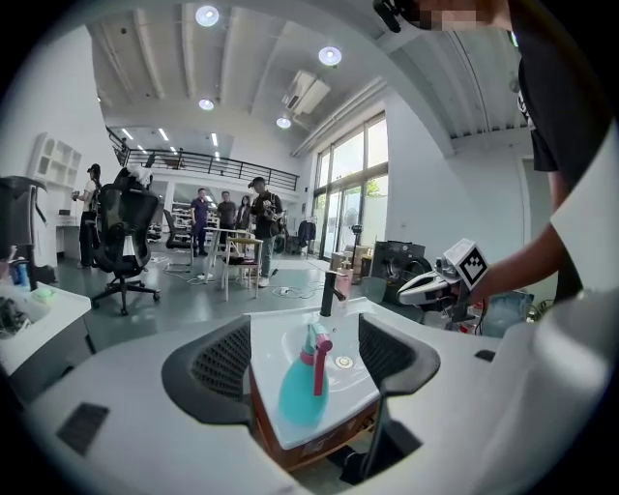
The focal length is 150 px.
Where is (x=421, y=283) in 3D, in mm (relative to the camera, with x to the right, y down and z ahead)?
(252, 87, 278)

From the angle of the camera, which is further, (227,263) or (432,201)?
(432,201)

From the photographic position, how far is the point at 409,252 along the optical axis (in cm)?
174.3

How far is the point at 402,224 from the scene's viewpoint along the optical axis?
258.5 centimetres

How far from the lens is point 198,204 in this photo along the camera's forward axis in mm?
3039

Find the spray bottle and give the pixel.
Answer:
(305, 388)

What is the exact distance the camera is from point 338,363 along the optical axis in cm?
32.4

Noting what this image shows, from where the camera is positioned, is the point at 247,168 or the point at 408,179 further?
the point at 247,168

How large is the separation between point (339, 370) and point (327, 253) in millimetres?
5073

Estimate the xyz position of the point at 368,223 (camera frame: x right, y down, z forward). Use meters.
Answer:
(1.612, -0.577, 3.770)

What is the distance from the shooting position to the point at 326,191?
5.434 metres

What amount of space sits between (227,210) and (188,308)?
3.056m

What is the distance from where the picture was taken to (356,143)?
4194 mm

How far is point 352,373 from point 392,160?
3749mm

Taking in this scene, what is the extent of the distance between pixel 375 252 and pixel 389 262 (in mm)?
327

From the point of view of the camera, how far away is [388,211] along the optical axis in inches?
113.14

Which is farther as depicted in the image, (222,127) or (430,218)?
(222,127)

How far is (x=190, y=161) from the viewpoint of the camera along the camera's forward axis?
15.014ft
